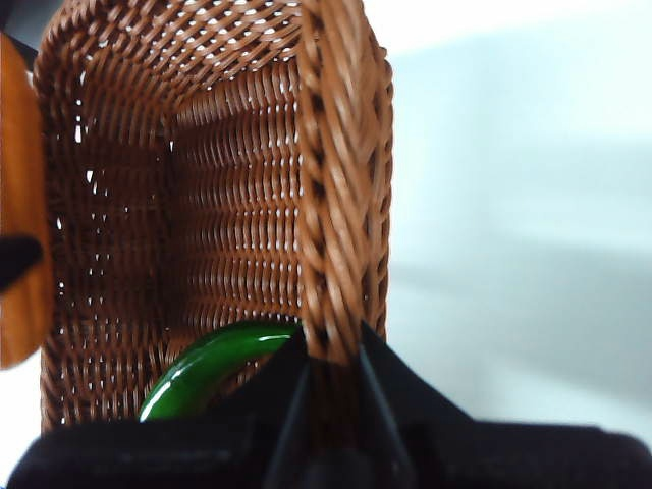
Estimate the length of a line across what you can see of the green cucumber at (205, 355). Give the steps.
True size ≈ 2.0 cm
Edges: (194, 342), (225, 381)
Apparent size = √((225 - 194)² + (381 - 342)²) = 50 px
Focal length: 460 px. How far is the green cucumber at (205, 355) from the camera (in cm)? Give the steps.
Distance from the camera = focal length · true size / apparent size = 460 · 2.0 / 50 = 18.4 cm
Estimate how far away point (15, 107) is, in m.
0.20
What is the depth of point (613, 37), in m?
0.26
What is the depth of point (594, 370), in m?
0.23
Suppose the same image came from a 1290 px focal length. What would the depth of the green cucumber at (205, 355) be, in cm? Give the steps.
Distance from the camera = focal length · true size / apparent size = 1290 · 2.0 / 50 = 51.6 cm
